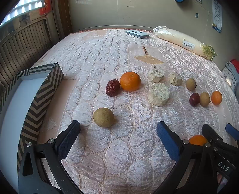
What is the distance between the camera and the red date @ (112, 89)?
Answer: roughly 5.2 inches
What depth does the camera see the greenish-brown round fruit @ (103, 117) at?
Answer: roughly 4.0 inches
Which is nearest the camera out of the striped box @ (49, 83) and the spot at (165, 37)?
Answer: the striped box @ (49, 83)
